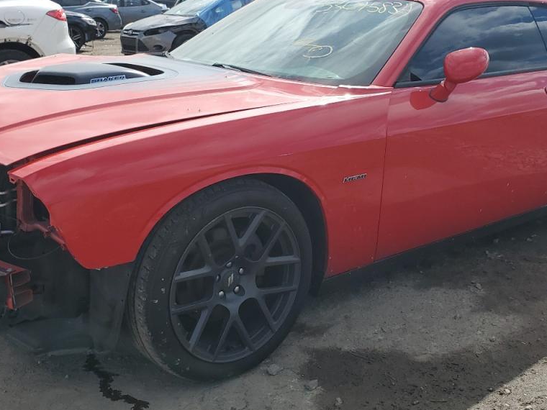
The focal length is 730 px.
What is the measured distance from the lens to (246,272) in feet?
9.22

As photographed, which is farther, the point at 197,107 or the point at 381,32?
the point at 381,32

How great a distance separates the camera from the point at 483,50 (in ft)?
9.84

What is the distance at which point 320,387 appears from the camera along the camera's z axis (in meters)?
2.83

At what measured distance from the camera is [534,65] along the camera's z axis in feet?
12.3

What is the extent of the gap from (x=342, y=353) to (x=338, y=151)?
0.86 meters

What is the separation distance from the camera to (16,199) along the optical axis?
102 inches

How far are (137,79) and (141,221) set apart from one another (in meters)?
0.90

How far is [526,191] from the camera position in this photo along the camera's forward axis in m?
3.76

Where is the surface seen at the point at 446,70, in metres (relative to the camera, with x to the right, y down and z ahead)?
(0.73, -0.57, 3.03)

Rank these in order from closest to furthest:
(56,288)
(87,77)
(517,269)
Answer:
(56,288) < (87,77) < (517,269)

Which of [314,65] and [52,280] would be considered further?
[314,65]

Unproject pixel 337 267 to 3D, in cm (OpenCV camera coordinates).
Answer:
(28, 27, 312)

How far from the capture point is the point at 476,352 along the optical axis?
3082 millimetres

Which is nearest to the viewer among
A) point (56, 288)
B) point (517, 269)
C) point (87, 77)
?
point (56, 288)

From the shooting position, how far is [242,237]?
108 inches

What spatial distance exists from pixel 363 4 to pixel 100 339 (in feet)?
6.58

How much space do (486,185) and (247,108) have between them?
1378mm

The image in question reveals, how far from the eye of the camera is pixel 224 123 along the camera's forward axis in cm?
264

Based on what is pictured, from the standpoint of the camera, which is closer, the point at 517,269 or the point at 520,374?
the point at 520,374

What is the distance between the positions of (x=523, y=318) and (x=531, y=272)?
0.60 meters

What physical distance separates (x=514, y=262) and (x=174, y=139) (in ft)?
7.67

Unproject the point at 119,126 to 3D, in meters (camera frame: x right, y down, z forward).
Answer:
(-0.53, -0.27, 2.53)
